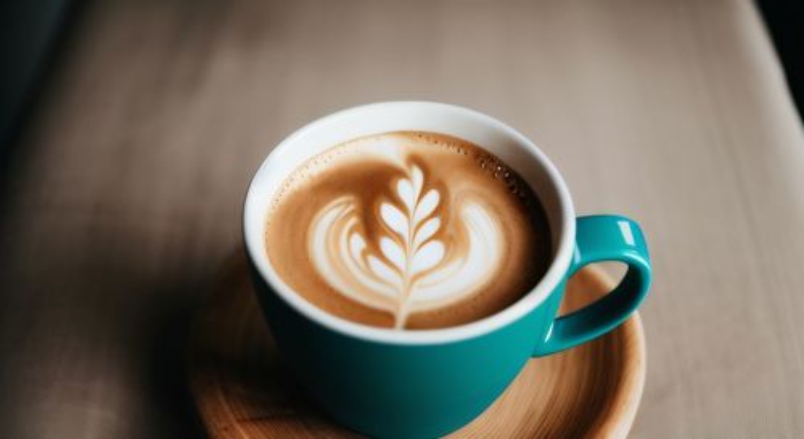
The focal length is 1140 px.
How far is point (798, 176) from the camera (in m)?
0.460
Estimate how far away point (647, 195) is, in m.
0.453
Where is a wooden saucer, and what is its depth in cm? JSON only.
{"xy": [523, 409], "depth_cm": 35.3}
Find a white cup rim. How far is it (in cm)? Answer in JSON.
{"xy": [388, 333], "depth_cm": 30.0}
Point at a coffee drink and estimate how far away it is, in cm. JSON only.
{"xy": [407, 232], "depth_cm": 35.2}
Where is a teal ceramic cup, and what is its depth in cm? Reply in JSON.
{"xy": [438, 356], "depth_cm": 30.5}
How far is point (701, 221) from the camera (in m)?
0.441
